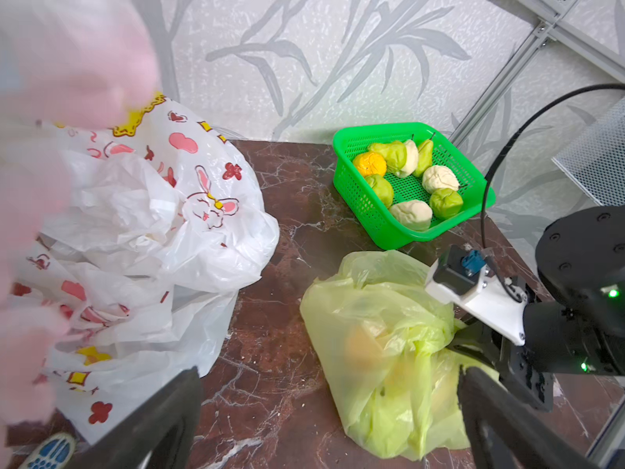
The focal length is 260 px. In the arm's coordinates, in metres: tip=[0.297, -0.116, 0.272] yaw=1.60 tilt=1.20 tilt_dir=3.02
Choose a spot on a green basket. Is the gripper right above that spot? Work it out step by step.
Green basket: pixel (390, 235)
Where the gripper would land: (244, 441)
Offset right in the image ≈ 0.191 m
Offset up in the image ≈ 0.277 m
Image right, in the arm's axes = (cos(yaw), sin(yaw)) = (cos(1.60), sin(1.60)) = (-0.029, 1.000)
Image up, in the arm's axes = (-sin(yaw), cos(yaw)) = (-1.000, -0.029)
Move = offset right * image right + offset up * image up = 0.191 * (-0.029, 1.000) + 0.277 * (-1.000, -0.029) = (-0.283, 0.183) m
Goal = tip + move = (0.297, -0.116) + (-0.283, 0.183) = (0.014, 0.067) m
Distance to move = sqrt((-0.283)^2 + 0.183^2) = 0.337 m
Lined up (within 0.02 m)? 0.337 >= 0.02, so no
